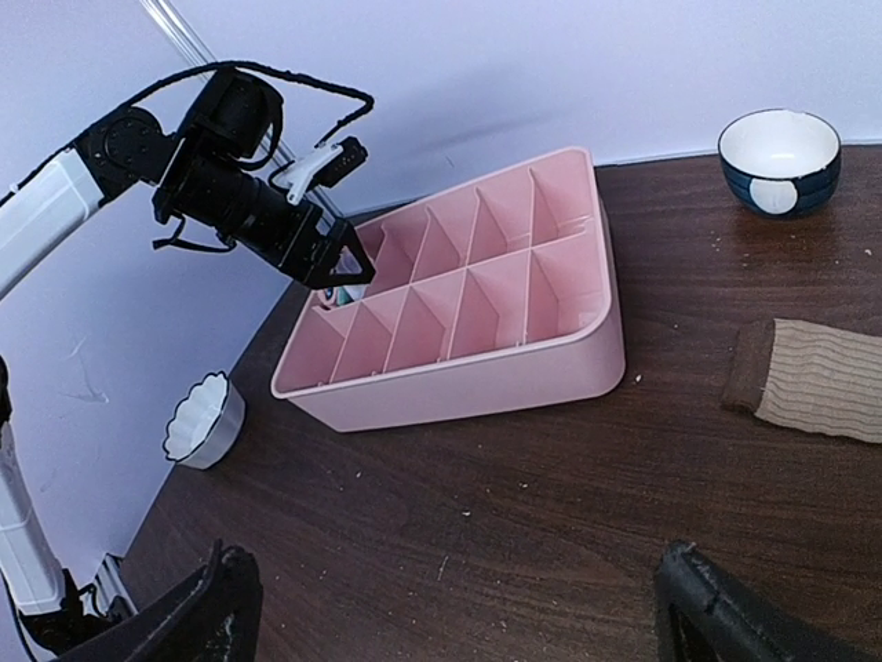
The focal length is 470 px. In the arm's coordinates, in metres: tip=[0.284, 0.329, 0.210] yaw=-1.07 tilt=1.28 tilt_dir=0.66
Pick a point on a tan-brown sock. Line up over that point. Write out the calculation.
Tan-brown sock: pixel (804, 375)
Spot straight below the gripper: (629, 647)
Gap right in the picture: about 0.158 m
Gap up in the picture: about 0.127 m
Picture right, in the arm's axes = (cos(yaw), sin(yaw)) = (cos(-1.07), sin(-1.07)) = (0.480, -0.877)
Picture up, in the arm's axes = (-sin(yaw), cos(yaw)) = (0.877, 0.480)
Move = gap right * picture right + gap up * picture up = 0.158 * (0.480, -0.877) + 0.127 * (0.877, 0.480) = (0.187, -0.078) m
Target = tip + move = (0.284, 0.329) + (0.187, -0.078) = (0.471, 0.251) m
Length of the move = sqrt(0.187^2 + (-0.078)^2) = 0.203 m
Lined up to begin with (within 0.02 m)? 0.203 >= 0.02, so no
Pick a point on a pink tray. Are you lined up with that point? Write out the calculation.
Pink tray: pixel (488, 309)
Spot straight below the gripper: (629, 647)
Gap right in the picture: about -0.051 m
Gap up in the picture: about 0.280 m
Picture right, in the arm's axes = (cos(yaw), sin(yaw)) = (cos(-1.07), sin(-1.07)) = (0.480, -0.877)
Picture up, in the arm's axes = (-sin(yaw), cos(yaw)) = (0.877, 0.480)
Move = gap right * picture right + gap up * picture up = -0.051 * (0.480, -0.877) + 0.280 * (0.877, 0.480) = (0.221, 0.179) m
Target = tip + move = (0.284, 0.329) + (0.221, 0.179) = (0.505, 0.508) m
Length of the move = sqrt(0.221^2 + 0.179^2) = 0.284 m
Lined up (within 0.02 m)? 0.284 >= 0.02, so no
